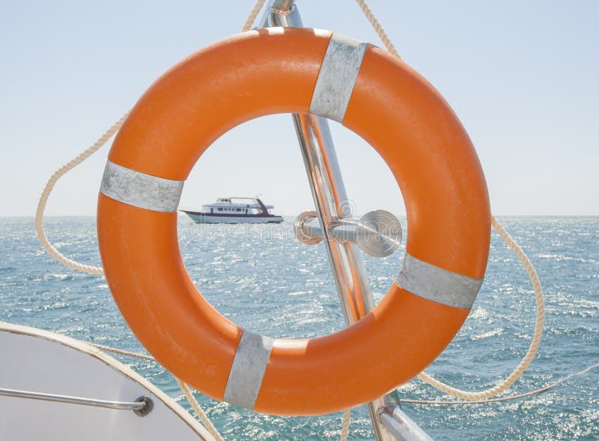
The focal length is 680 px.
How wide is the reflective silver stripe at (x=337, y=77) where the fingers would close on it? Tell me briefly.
7 cm

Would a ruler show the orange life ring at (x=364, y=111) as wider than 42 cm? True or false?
True.

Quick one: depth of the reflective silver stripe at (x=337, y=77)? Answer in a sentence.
The camera is 124 cm from the reflective silver stripe at (x=337, y=77).

